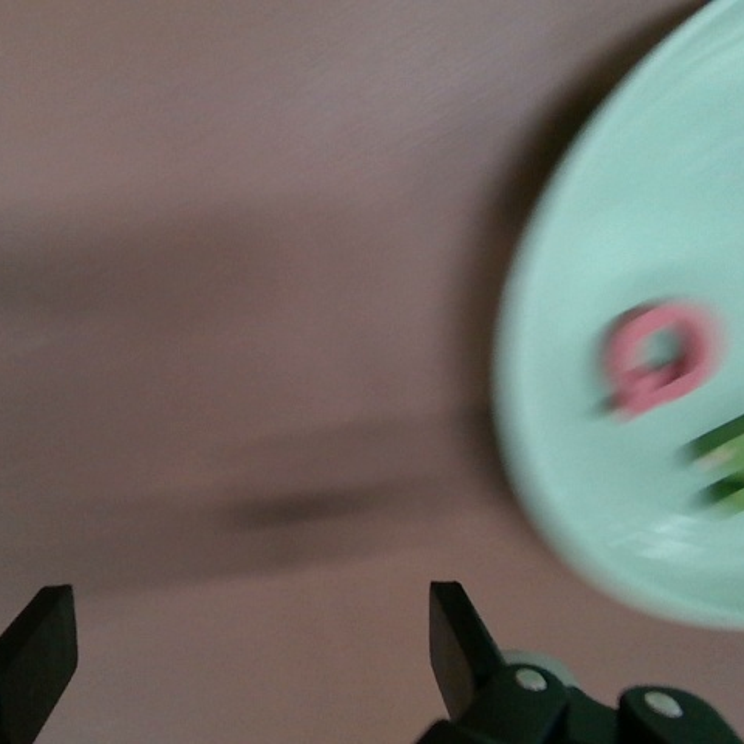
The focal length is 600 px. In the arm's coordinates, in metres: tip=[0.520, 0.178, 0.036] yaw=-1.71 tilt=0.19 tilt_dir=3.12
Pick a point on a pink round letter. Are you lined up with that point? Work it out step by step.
Pink round letter: at (656, 358)
Spot straight below the gripper: (255, 515)
Offset right in the image: about 0.127 m
Offset up in the image: about 0.054 m
Image right, in the arm's axes = (cos(yaw), sin(yaw)) = (cos(-1.71), sin(-1.71)) = (-0.139, -0.990)
Image up, in the arm's axes = (-sin(yaw), cos(yaw)) = (0.990, -0.139)
Move = offset right * image right + offset up * image up = 0.127 * (-0.139, -0.990) + 0.054 * (0.990, -0.139) = (0.036, -0.133) m
Goal = tip + move = (0.520, 0.178) + (0.036, -0.133) = (0.556, 0.045) m
Length of the move = sqrt(0.036^2 + (-0.133)^2) = 0.138 m
Lined up (within 0.02 m)? 0.138 >= 0.02, so no
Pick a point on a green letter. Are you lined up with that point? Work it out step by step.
Green letter: at (741, 456)
Spot straight below the gripper: (255, 515)
Offset right in the image: about 0.162 m
Offset up in the image: about 0.020 m
Image right, in the arm's axes = (cos(yaw), sin(yaw)) = (cos(-1.71), sin(-1.71)) = (-0.139, -0.990)
Image up, in the arm's axes = (-sin(yaw), cos(yaw)) = (0.990, -0.139)
Move = offset right * image right + offset up * image up = 0.162 * (-0.139, -0.990) + 0.020 * (0.990, -0.139) = (-0.003, -0.163) m
Goal = tip + move = (0.520, 0.178) + (-0.003, -0.163) = (0.517, 0.015) m
Length of the move = sqrt((-0.003)^2 + (-0.163)^2) = 0.163 m
Lined up (within 0.02 m)? 0.163 >= 0.02, so no
